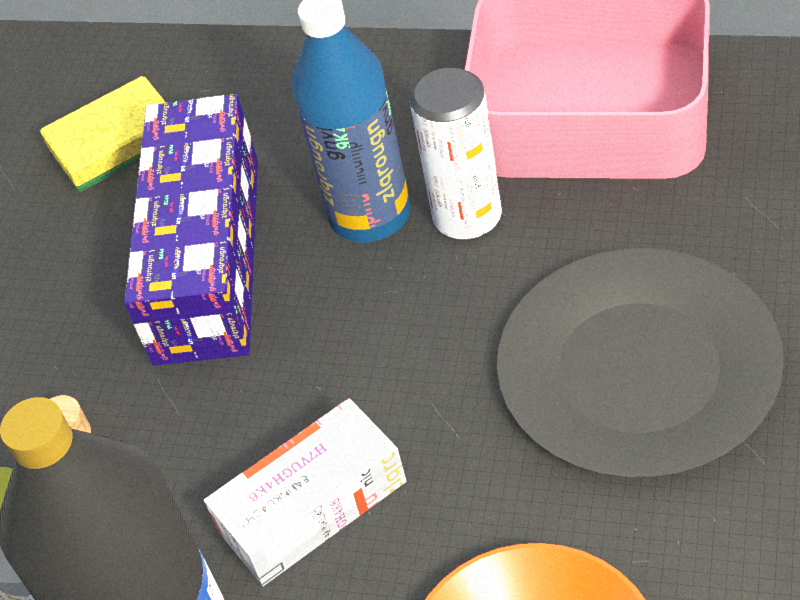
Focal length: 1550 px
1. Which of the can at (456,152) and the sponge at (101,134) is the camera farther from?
That would be the sponge.
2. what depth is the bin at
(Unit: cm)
It's about 126.0 cm away.
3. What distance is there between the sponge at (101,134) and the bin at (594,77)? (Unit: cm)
40.4 cm
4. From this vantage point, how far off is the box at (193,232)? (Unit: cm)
The depth is 111.7 cm.
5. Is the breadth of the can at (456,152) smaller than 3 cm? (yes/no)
No
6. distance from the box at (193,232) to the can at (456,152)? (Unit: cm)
Close to 19.7 cm.
